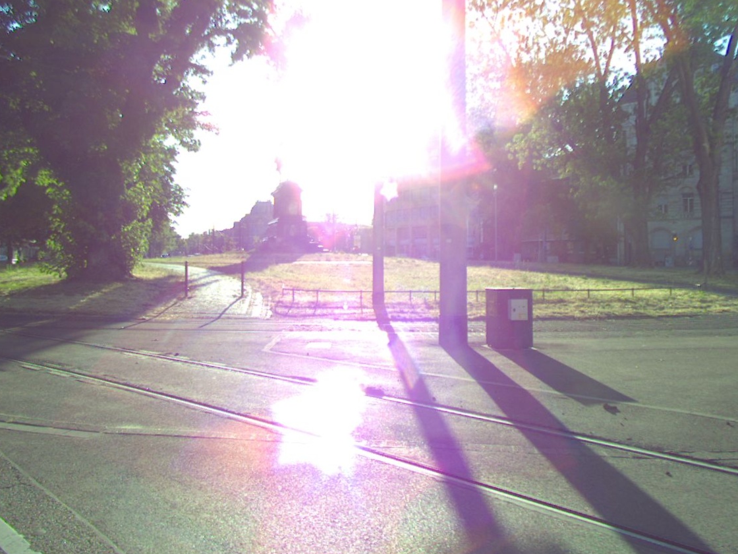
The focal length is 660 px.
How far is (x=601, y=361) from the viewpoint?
8.82m

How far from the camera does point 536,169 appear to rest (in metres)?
36.2

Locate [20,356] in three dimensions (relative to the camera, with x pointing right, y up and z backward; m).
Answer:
(-5.11, -1.13, -9.48)

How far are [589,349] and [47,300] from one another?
13.6 meters

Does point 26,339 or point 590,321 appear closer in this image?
point 26,339

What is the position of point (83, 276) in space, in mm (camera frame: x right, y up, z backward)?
(-8776, 36, -19820)

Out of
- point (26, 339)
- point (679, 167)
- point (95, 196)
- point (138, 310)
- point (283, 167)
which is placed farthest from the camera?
point (283, 167)

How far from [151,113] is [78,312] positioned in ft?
18.7

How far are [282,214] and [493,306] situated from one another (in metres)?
45.6

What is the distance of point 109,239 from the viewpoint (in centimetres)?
1962

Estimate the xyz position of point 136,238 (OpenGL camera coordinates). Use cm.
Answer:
(-764, 122, -2117)

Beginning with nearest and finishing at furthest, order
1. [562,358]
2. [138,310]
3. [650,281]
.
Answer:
[562,358] < [138,310] < [650,281]

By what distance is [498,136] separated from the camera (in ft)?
190

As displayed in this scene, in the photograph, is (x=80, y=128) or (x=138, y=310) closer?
(x=138, y=310)

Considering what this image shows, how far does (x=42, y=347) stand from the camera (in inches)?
407

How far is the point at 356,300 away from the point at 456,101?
9.26m

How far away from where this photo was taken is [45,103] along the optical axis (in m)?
18.0

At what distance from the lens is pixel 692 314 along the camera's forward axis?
644 inches

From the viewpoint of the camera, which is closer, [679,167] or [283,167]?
[679,167]

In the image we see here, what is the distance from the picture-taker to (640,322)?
15272 millimetres

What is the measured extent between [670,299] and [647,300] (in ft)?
3.19

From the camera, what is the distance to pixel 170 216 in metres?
69.1

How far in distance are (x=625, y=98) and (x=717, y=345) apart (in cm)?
2561
